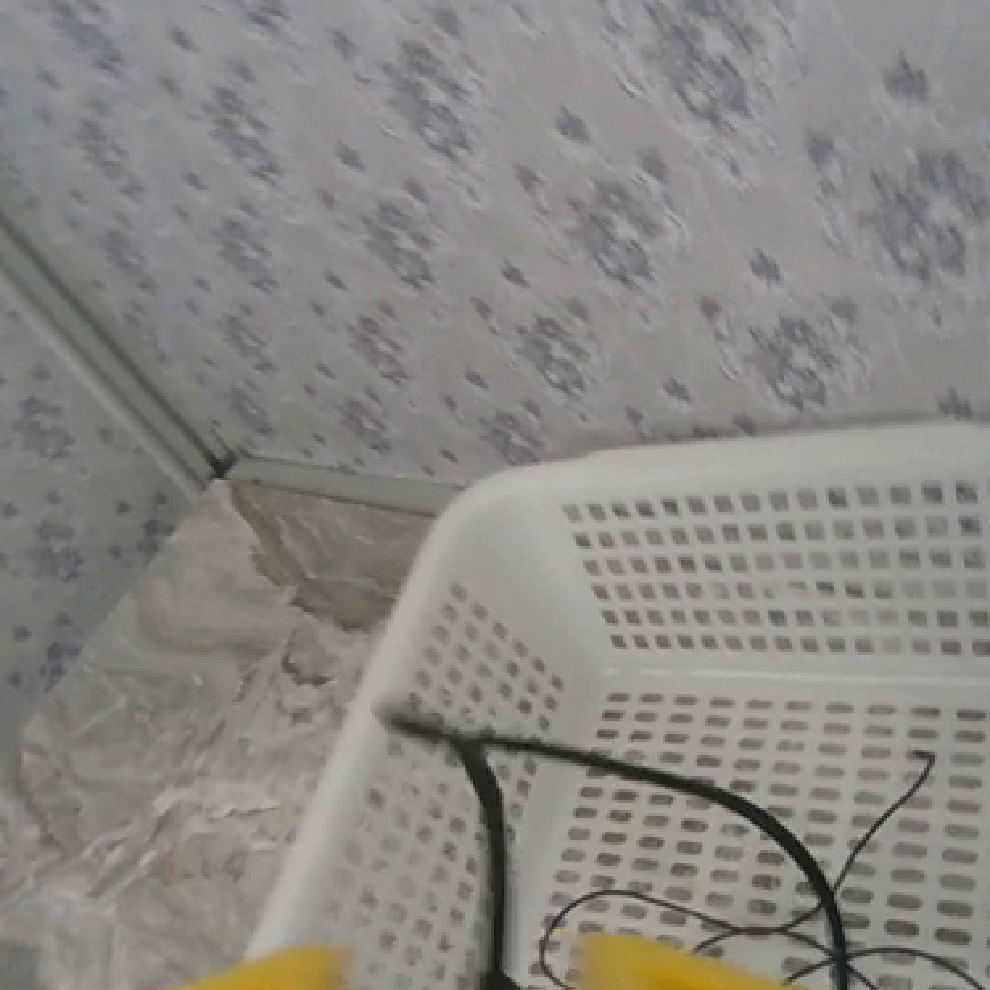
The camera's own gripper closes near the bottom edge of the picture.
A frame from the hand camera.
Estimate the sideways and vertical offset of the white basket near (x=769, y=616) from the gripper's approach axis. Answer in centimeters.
right: 13cm, then down: 11cm
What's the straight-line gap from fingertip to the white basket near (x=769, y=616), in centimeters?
about 35cm
